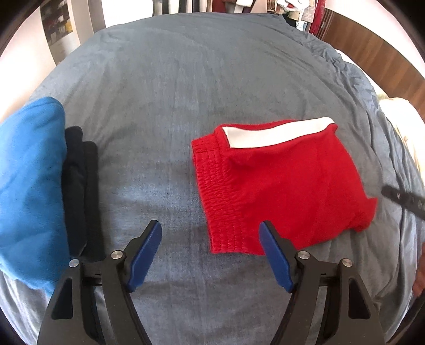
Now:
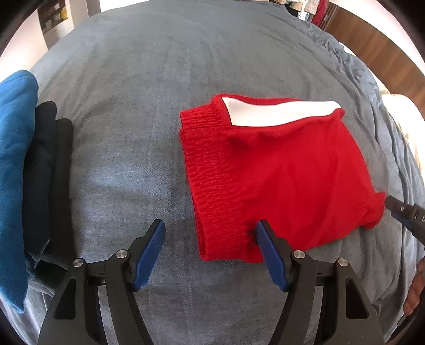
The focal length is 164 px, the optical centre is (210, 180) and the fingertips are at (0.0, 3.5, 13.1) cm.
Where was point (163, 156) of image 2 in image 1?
[181, 177]
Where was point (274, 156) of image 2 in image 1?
[269, 169]
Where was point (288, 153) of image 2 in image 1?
[282, 166]
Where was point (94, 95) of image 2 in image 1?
[114, 120]
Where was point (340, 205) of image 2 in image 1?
[329, 212]
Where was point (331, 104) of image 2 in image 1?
[324, 121]
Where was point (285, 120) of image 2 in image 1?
[279, 140]
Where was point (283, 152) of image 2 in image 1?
[278, 166]
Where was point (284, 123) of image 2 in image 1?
[279, 143]
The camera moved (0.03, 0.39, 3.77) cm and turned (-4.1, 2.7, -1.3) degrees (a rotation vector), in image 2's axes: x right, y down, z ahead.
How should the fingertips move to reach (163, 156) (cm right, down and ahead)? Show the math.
Match in image 1: (181, 177)
Lens distortion: small
Without the rotation = (181, 177) rotated by (4.1, -2.7, 1.3) degrees = (173, 164)
Shift in x = 173 - 163 = 10 px
Pixels from centre = 173 - 210 = -37 px
Depth = (focal length * move right - pixels from centre * move ahead) / shift = (164 * 0.03 - (-37) * 3.77) / 10 = (4.92 - (-139.49)) / 10 = 144.41 / 10 = 14.4 cm
Right of the camera: about -4.3 cm
Down from the camera: about -2.2 cm
From the fingertips = (right, down, depth) - fingertips = (-4.3, -2.2, 14.4) - (0.0, 3.5, 13.1) = (-4.3, -5.7, 1.3) cm
Would the fingertips close on that exact spot? no
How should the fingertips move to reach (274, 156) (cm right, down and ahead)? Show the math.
Match in image 1: (269, 169)
Lens distortion: small
Without the rotation = (269, 169) rotated by (4.1, -2.7, 1.3) degrees = (261, 159)
Shift in x = 261 - 274 = -13 px
Pixels from centre = 261 - 210 = 51 px
Depth = (focal length * move right - pixels from centre * move ahead) / shift = (164 * 0.03 - 51 * 3.77) / (-13) = (4.92 - 192.27) / (-13) = -187.35 / (-13) = 14.4 cm
Right of the camera: about 6.0 cm
Down from the camera: about -2.2 cm
From the fingertips = (right, down, depth) - fingertips = (6.0, -2.2, 14.4) - (0.0, 3.5, 13.1) = (6.0, -5.7, 1.3) cm
Would the fingertips close on that exact spot? no
